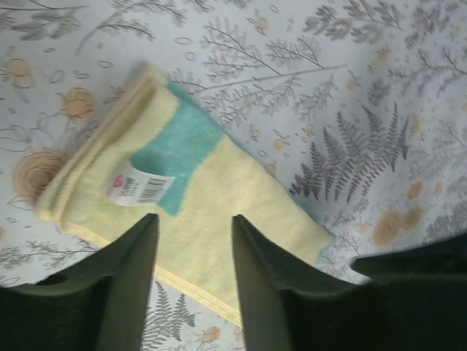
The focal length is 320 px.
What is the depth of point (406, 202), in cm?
37.1
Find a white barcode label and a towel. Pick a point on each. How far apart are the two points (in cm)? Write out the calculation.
White barcode label: at (137, 189), depth ~ 21.2 cm
Towel: at (160, 164), depth ~ 22.2 cm
Difference across the image ~ 2.3 cm
Depth difference = 22.2 - 21.2 = 1.0 cm
Total distance = sqrt(difference across the image**2 + depth difference**2) = sqrt(2.3**2 + 1.0**2) = 2.5 cm
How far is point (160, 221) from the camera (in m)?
0.238
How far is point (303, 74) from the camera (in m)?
0.262
